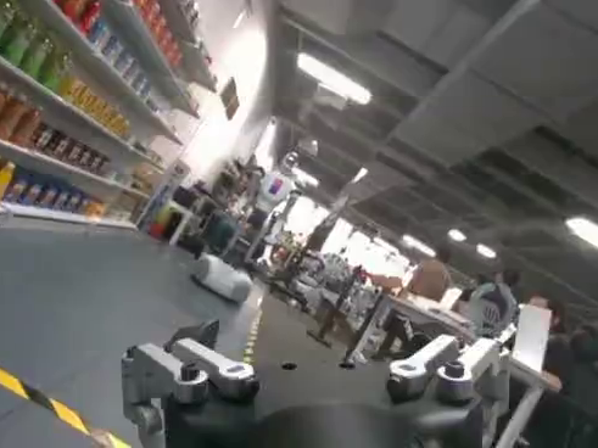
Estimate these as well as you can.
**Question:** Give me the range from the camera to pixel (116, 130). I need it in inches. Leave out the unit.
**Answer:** 126.3

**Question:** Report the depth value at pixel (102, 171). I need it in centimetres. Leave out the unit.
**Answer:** 350.8

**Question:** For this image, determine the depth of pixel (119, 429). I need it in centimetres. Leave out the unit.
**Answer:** 109.6

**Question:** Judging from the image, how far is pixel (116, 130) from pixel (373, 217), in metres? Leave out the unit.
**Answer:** 6.567

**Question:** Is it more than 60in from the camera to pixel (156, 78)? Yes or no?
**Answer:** yes

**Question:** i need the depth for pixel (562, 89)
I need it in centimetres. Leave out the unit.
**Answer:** 386.7

